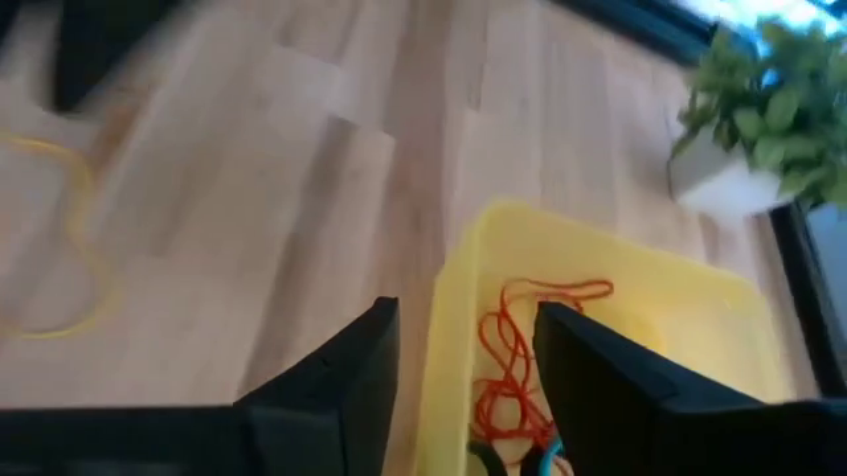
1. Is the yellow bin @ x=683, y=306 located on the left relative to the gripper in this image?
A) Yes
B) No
B) No
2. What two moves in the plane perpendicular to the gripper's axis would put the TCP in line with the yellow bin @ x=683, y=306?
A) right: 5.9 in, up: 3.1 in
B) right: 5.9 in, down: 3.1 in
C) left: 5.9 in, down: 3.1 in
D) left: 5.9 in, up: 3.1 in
B) right: 5.9 in, down: 3.1 in
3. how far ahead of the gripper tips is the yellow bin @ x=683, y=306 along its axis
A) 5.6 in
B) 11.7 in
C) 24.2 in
A) 5.6 in
